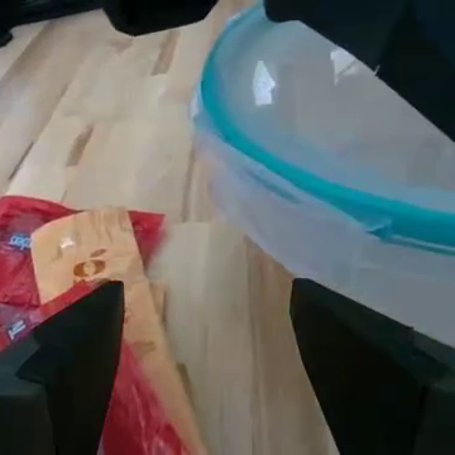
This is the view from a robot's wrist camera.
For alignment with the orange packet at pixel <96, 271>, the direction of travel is left.
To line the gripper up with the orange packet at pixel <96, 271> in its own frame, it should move 0.042 metres to the left and 0.023 metres down.
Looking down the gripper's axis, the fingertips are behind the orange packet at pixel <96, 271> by 0.063 metres.
